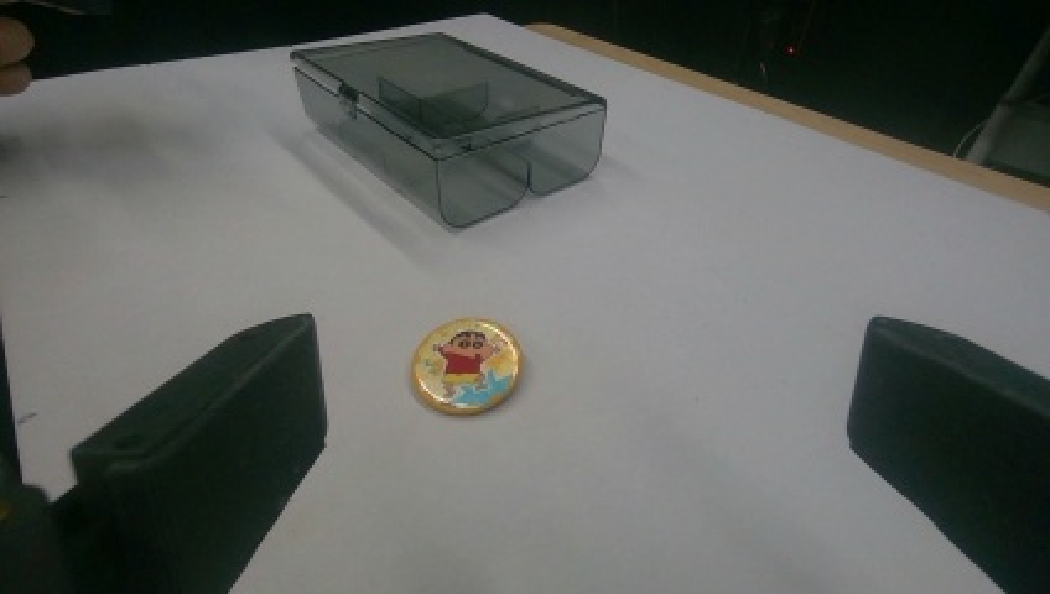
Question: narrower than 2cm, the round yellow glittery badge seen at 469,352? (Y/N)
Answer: N

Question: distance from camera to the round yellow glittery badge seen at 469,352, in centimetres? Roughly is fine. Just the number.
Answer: 21

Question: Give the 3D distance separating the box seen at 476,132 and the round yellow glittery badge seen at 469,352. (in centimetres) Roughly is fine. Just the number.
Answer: 12

